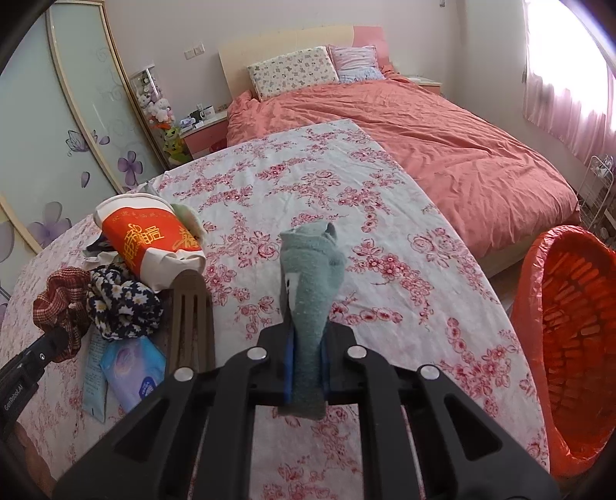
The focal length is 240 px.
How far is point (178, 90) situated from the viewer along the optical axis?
150.7cm

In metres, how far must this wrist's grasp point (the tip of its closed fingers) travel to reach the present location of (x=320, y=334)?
0.039

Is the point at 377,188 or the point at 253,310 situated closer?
the point at 253,310

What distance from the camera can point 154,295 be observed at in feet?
0.429

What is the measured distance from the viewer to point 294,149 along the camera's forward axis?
29.4 centimetres

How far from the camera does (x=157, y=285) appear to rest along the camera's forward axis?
0.137 metres

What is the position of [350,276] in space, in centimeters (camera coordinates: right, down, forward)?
(3.0, 1.7, 15.8)

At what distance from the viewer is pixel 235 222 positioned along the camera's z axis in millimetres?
216

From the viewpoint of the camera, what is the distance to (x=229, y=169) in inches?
11.53

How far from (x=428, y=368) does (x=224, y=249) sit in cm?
17.7

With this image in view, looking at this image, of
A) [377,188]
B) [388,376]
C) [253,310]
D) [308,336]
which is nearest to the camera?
[388,376]

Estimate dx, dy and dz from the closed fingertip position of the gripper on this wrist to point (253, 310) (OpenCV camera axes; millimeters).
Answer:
(-37, 3, 25)

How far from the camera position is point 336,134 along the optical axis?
310mm

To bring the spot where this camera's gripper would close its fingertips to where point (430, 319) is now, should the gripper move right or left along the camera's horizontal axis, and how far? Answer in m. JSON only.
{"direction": "right", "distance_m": 0.075}

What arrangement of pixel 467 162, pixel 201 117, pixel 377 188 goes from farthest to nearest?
1. pixel 201 117
2. pixel 467 162
3. pixel 377 188

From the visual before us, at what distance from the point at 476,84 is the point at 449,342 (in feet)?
10.080

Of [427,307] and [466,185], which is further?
[466,185]

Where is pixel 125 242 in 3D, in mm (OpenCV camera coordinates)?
(-125, -6, 129)

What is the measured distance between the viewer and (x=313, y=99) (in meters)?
1.339

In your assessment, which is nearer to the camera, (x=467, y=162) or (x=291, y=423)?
(x=291, y=423)

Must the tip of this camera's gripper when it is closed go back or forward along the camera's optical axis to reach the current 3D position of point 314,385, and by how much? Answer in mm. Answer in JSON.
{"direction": "back", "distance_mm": 51}

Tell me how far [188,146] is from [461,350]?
2.069 metres

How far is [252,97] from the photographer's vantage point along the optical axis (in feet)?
5.152

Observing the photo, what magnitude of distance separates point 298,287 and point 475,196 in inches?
25.48

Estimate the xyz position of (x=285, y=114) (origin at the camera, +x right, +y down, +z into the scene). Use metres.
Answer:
(-0.123, -0.788, 1.196)

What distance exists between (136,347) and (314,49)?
7.033ft

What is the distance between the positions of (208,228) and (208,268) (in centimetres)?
5.3
